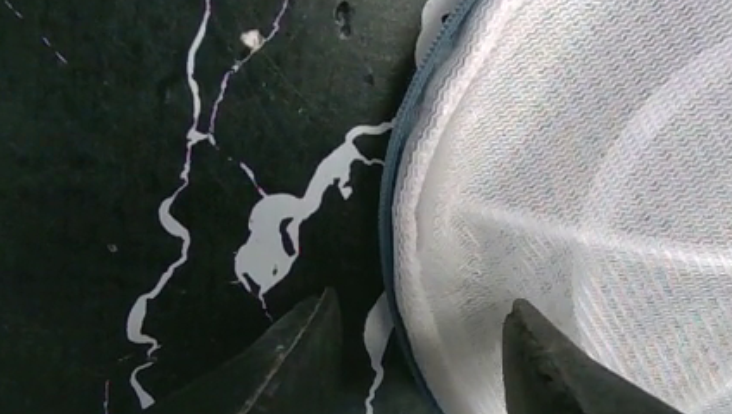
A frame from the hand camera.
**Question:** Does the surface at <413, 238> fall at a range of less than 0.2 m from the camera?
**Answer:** Yes

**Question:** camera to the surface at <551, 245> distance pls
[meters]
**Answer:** Around 0.141 m

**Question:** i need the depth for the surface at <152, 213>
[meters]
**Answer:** Around 0.139 m

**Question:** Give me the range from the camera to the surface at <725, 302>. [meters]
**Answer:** Around 0.143 m

